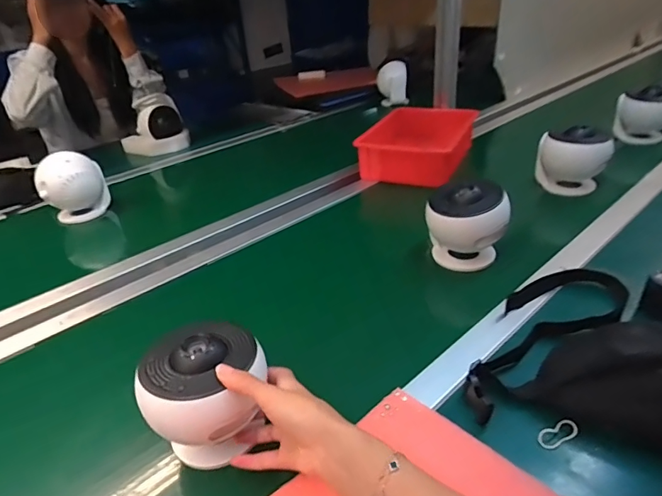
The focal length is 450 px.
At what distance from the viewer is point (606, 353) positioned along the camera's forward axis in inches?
17.78

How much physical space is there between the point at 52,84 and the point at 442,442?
130.2 centimetres

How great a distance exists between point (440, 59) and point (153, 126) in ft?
2.589

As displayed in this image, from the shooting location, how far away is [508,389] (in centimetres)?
46.4

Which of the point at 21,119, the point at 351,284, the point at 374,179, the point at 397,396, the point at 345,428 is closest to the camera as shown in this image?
the point at 345,428

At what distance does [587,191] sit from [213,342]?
30.21 inches

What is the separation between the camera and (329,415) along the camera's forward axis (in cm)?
35.2

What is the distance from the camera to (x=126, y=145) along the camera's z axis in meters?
1.303

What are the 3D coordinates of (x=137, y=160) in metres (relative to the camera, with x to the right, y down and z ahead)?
(-0.558, -0.251, 1.303)

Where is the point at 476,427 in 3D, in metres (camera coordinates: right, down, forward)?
(0.141, 0.174, 0.440)

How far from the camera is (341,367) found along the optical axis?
0.809 m

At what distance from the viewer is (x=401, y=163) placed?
36.66 inches

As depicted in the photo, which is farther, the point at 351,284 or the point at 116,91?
the point at 116,91

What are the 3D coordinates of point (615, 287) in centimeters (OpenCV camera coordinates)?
(35.8, 5.0, 56.9)

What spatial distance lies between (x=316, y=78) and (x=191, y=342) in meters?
1.634

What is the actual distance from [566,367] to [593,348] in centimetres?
3.8

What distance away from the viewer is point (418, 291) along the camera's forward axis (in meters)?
0.708

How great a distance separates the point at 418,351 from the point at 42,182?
2.514ft

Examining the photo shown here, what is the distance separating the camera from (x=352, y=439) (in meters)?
0.338

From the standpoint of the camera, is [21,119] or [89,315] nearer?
[89,315]

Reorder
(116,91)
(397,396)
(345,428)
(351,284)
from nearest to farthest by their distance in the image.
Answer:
(345,428)
(397,396)
(351,284)
(116,91)

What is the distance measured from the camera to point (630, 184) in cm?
106.9

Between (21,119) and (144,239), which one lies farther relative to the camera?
(144,239)
